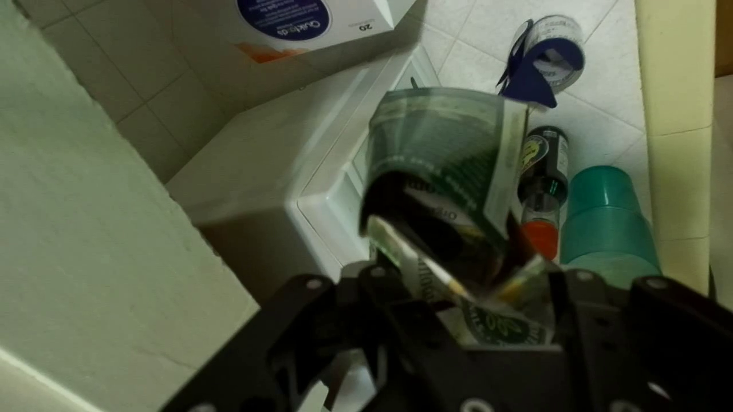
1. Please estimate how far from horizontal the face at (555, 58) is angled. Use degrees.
9
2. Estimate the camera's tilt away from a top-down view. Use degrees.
48
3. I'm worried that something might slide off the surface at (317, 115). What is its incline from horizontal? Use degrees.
89
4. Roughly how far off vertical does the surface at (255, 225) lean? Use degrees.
83
